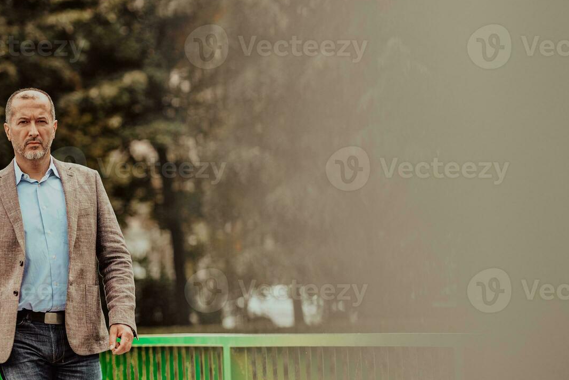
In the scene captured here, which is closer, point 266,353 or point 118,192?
point 266,353

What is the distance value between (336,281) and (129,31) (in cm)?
765

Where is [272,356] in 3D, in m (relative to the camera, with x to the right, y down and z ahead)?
(-0.09, 1.21, 15.04)

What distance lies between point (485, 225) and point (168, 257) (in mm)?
35602

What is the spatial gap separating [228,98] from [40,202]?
31984 millimetres

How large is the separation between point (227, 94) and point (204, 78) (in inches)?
84.0

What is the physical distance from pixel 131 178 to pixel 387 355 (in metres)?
27.0

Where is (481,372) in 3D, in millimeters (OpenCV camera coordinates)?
(1510, 1396, 15880)

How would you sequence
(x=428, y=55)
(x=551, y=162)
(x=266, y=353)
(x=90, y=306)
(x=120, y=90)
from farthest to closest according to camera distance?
1. (x=120, y=90)
2. (x=428, y=55)
3. (x=551, y=162)
4. (x=266, y=353)
5. (x=90, y=306)

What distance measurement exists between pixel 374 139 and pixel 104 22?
7674 mm

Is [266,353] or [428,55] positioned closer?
[266,353]

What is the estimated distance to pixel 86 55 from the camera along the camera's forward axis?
40.1 meters

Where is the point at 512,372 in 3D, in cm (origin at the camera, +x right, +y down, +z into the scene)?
(190, 152, 1723)

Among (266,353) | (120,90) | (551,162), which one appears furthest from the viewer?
(120,90)

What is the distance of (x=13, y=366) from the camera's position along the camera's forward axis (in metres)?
8.62

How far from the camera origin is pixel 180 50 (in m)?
43.1

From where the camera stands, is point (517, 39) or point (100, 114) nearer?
point (517, 39)

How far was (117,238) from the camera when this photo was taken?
30.3ft

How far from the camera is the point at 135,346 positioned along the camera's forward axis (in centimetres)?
1633

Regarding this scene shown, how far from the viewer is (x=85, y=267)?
8712 mm

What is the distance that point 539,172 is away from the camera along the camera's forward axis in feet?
59.5

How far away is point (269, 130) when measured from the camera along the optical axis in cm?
3950

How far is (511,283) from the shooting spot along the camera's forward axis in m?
18.3
